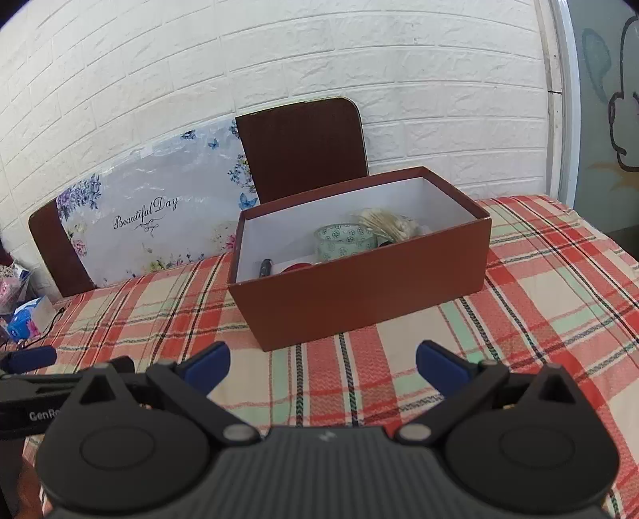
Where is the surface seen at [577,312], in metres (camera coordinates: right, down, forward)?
(0.305, 0.044, 0.263)

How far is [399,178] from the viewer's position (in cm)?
41.5

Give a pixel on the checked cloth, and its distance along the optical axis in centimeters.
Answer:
(539, 304), 29.4 centimeters

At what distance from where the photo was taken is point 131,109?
406 millimetres

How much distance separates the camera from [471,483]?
0.125 ft

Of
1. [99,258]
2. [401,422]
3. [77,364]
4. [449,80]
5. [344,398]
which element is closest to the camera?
[401,422]

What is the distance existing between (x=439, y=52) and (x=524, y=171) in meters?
0.333

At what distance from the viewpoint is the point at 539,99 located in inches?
17.63

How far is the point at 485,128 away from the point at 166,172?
0.629 meters

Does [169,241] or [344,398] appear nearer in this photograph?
[344,398]

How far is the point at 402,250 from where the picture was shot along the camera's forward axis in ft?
0.896

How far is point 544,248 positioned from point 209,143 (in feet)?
1.888

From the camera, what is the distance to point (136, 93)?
0.391 m

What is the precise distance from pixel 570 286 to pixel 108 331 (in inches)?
28.07

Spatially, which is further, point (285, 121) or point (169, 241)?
point (169, 241)

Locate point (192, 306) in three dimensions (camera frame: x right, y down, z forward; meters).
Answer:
(-0.203, 0.046, 0.419)

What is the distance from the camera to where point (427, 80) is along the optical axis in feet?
1.438

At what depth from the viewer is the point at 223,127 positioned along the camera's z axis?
1.446ft
